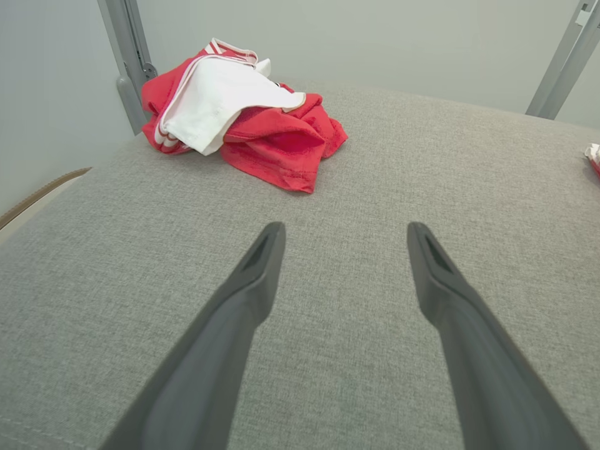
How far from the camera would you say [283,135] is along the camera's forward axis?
0.249m

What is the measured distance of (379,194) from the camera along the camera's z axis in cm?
24.4

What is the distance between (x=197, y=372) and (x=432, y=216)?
207 millimetres

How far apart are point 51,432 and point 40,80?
60.9 centimetres

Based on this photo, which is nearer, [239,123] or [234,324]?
[234,324]

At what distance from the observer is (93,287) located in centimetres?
19.6

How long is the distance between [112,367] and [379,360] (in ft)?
0.459

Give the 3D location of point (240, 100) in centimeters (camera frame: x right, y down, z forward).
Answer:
(-4.6, -9.8, 24.3)

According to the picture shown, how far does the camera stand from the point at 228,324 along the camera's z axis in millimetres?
73

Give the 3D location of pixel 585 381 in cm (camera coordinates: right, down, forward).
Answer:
(15.7, 8.8, 14.9)

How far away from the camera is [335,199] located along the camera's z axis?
0.241 metres

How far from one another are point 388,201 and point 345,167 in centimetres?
5.5

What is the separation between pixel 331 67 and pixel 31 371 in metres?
0.744

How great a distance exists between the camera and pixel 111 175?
0.920 feet

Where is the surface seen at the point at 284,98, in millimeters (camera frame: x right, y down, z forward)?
(-13, -114, 273)

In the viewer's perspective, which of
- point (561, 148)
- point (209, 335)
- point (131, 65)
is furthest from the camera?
point (131, 65)

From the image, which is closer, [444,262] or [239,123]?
[444,262]

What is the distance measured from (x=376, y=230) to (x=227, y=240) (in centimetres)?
10.5

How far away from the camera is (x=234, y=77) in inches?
11.00

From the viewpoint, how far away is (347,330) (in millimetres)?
173

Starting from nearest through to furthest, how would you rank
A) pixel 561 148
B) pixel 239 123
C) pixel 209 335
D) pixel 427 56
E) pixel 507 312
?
pixel 209 335 → pixel 507 312 → pixel 239 123 → pixel 561 148 → pixel 427 56

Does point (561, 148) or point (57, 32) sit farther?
point (57, 32)

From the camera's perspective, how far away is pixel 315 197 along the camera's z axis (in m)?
0.242
